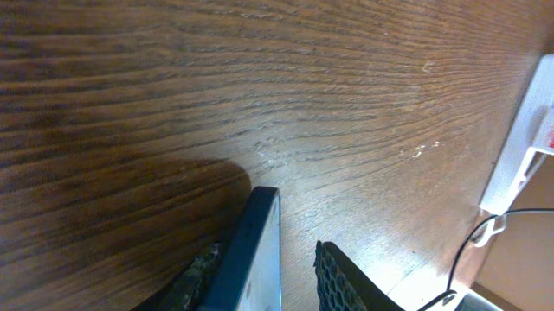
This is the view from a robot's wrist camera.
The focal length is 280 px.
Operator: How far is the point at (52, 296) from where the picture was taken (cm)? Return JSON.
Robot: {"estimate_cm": 6.8}
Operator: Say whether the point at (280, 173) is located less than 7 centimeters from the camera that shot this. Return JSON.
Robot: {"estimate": false}
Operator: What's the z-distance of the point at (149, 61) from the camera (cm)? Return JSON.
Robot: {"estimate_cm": 6.4}
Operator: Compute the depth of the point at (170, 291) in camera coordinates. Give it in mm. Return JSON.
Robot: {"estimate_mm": 61}
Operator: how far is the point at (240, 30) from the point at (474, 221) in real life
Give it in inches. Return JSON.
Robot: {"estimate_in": 18.5}
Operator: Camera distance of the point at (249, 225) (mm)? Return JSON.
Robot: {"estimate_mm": 79}
